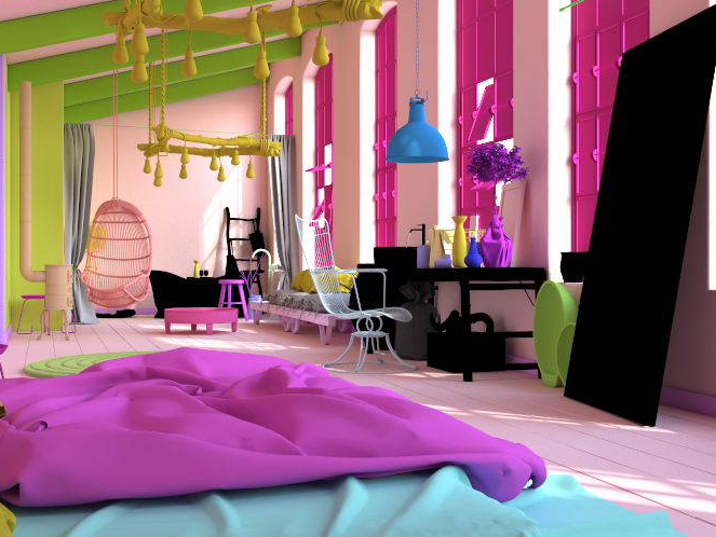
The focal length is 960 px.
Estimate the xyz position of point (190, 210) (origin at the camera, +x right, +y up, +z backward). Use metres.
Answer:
(-2.72, 0.94, -15.46)

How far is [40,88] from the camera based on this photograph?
458 inches

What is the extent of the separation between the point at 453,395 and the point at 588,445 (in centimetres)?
174

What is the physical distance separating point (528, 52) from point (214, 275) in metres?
9.15

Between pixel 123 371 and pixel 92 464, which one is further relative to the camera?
pixel 123 371

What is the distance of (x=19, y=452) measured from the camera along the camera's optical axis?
237 cm

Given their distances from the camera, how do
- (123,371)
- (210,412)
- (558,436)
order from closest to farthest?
(210,412), (123,371), (558,436)

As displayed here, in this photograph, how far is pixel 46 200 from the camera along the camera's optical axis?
38.2 feet

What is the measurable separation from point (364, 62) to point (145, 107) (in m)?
5.12

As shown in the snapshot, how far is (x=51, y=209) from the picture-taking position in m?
11.7

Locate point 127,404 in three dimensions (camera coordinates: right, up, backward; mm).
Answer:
(-755, -448, -3115)

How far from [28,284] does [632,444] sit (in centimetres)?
885

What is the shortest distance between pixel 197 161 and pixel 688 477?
41.1 ft

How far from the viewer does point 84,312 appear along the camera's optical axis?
512 inches

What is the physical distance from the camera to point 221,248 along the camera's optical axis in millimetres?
15627

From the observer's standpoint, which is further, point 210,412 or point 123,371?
point 123,371

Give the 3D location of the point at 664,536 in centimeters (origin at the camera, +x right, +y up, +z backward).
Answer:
(95, -84, -303)

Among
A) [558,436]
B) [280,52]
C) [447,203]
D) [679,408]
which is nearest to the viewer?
[558,436]

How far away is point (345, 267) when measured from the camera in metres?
11.8

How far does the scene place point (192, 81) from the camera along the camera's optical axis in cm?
1528

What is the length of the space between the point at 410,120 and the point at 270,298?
16.8 feet

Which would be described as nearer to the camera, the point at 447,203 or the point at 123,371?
the point at 123,371

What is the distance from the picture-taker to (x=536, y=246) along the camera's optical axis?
23.9 ft
